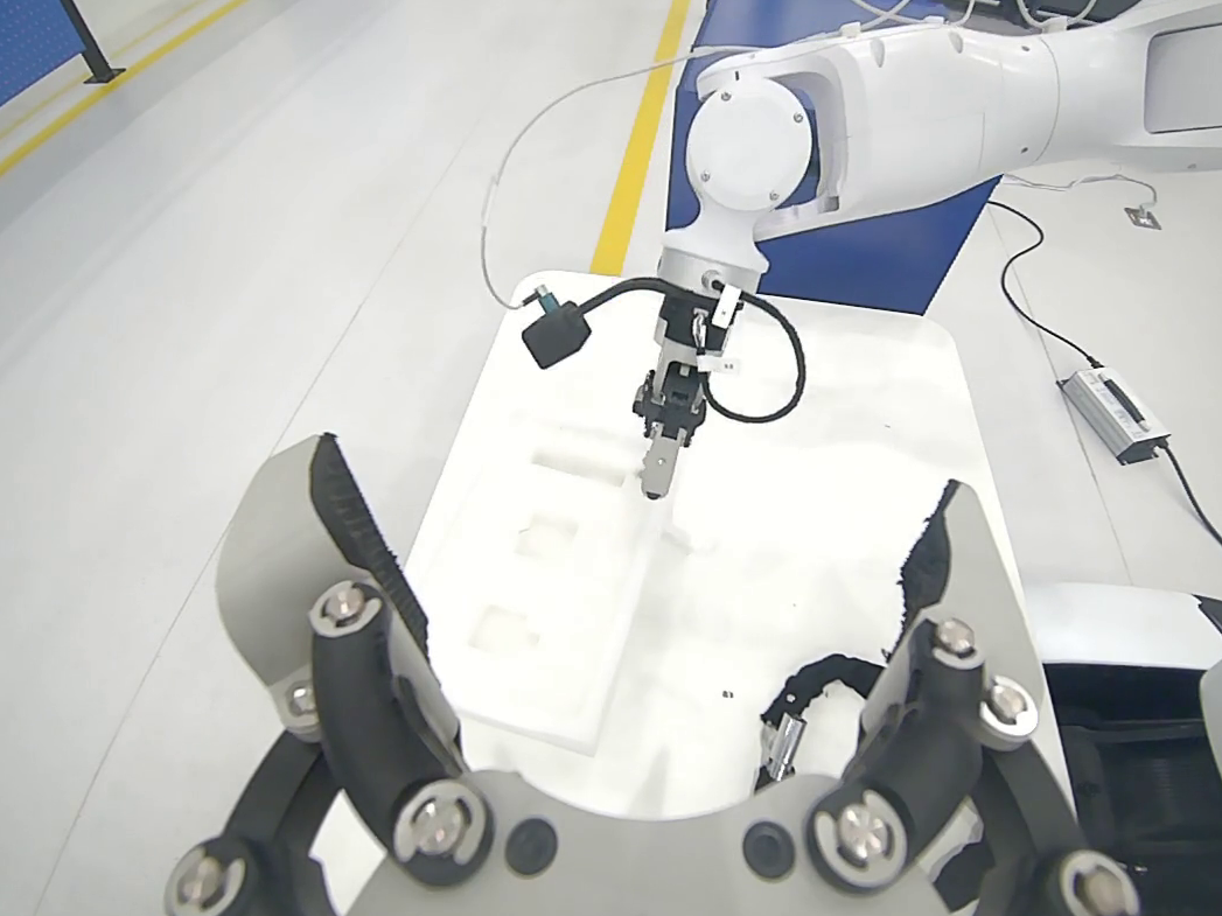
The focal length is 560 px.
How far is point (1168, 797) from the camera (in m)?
0.700
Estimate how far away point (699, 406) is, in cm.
42.3
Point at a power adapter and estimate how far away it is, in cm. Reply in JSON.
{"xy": [1130, 431], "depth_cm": 138.4}
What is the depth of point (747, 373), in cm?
68.9
